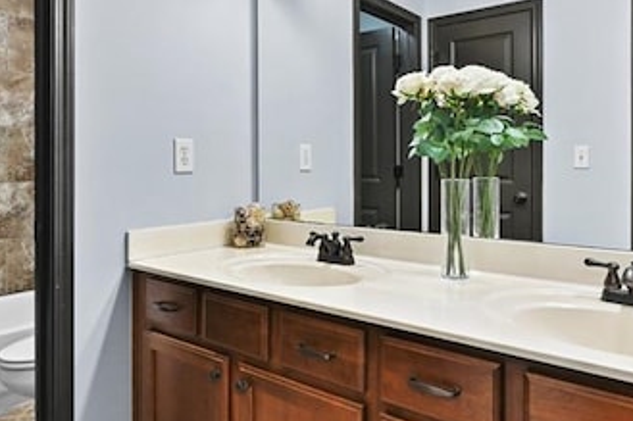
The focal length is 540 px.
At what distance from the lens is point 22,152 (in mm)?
3176

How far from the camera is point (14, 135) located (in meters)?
3.13

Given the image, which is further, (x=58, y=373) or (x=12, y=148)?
(x=12, y=148)

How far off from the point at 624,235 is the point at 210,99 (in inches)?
59.4

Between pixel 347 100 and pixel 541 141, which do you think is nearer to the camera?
pixel 541 141

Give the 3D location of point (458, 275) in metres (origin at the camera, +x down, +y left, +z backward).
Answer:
(0.18, -0.41, -1.54)

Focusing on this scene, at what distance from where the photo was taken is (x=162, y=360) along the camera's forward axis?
72.1 inches

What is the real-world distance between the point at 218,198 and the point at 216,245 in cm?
18

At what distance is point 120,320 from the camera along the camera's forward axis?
192 centimetres

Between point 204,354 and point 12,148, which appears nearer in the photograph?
point 204,354

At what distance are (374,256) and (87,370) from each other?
3.28ft

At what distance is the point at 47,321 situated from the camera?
5.70ft

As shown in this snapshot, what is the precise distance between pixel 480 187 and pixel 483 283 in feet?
0.88

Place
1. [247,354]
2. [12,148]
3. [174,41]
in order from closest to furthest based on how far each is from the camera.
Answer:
[247,354] < [174,41] < [12,148]

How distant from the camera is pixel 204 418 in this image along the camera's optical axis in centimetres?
168

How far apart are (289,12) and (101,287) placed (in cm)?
126

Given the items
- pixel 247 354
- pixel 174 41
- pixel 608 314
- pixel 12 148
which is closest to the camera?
pixel 608 314

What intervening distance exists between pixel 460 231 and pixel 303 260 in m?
0.60

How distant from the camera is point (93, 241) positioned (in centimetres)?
180

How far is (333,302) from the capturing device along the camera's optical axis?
1313 millimetres

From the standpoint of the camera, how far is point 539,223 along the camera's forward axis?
1571 mm

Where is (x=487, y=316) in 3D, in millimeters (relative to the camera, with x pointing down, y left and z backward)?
(221, -368, -1165)

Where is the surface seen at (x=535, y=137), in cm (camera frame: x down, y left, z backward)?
(-22, -64, -154)
